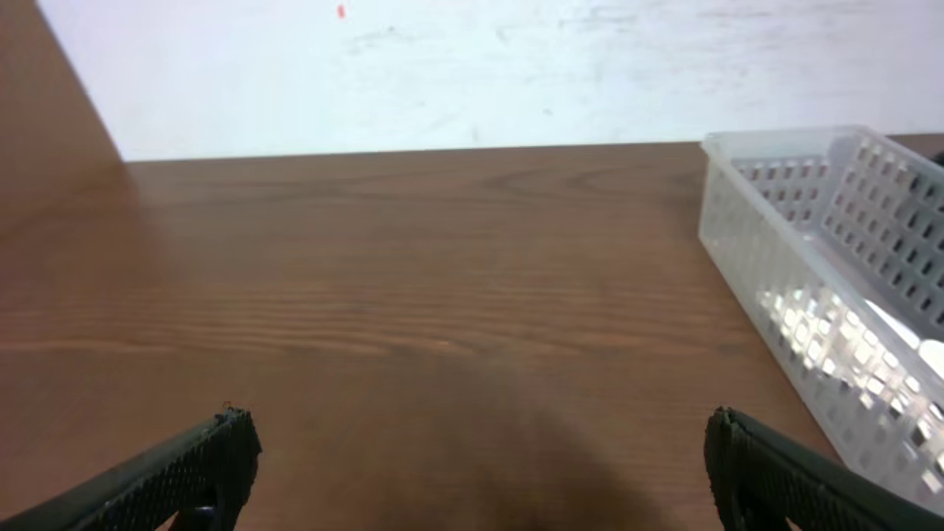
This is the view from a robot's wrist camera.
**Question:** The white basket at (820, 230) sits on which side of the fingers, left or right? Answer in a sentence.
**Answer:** The answer is right.

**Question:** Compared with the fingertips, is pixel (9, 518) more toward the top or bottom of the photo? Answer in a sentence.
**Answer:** Pixel (9, 518) is closer to the bottom edge than the fingertips.

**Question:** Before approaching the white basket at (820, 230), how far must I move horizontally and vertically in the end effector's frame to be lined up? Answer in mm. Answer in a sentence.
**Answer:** Shift 296 millimetres right and 80 millimetres down.

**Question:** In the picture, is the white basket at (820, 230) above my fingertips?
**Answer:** Yes.

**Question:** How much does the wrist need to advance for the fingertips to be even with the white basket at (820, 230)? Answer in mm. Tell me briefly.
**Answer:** Around 309 millimetres forward.

